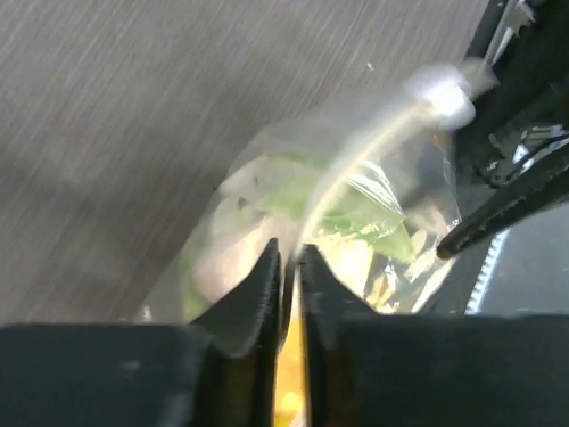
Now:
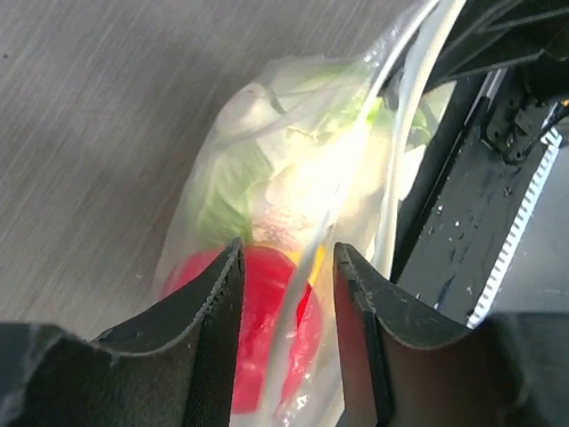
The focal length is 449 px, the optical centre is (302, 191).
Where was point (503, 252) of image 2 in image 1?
[482, 273]
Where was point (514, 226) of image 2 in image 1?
[492, 247]
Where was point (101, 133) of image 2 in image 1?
[83, 159]
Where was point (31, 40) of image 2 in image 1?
[1, 50]
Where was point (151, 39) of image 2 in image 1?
[141, 53]
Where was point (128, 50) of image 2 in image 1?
[114, 65]
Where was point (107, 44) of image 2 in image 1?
[91, 58]
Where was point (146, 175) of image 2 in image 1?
[133, 206]
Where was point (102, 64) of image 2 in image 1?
[86, 80]
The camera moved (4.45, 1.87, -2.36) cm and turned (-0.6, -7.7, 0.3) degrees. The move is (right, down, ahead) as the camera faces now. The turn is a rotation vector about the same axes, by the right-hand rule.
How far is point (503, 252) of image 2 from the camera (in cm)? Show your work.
Match in image 1: (482, 273)
Lens distortion: small
With the camera's turn undone = (482, 273) rotated by (0.6, 7.7, -0.3) degrees = (557, 272)
Disparity in x = 557 - 503 = 54 px
Pixels from centre = 557 - 302 = 255 px
Depth = (focal length * move right - pixels from centre * move ahead) / disparity = (449 * 4.45 - 255 * (-2.36)) / 54 = (1998.05 - (-601.8)) / 54 = 2599.85 / 54 = 48.1 cm
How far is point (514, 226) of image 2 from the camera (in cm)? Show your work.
Match in image 1: (492, 247)
Lens distortion: small
With the camera's turn undone = (492, 247) rotated by (0.6, 7.7, -0.3) degrees = (568, 245)
Disparity in x = 568 - 514 = 54 px
Pixels from centre = 568 - 302 = 266 px
Depth = (focal length * move right - pixels from centre * move ahead) / disparity = (449 * 4.45 - 266 * (-2.36)) / 54 = (1998.05 - (-627.76)) / 54 = 2625.81 / 54 = 48.6 cm
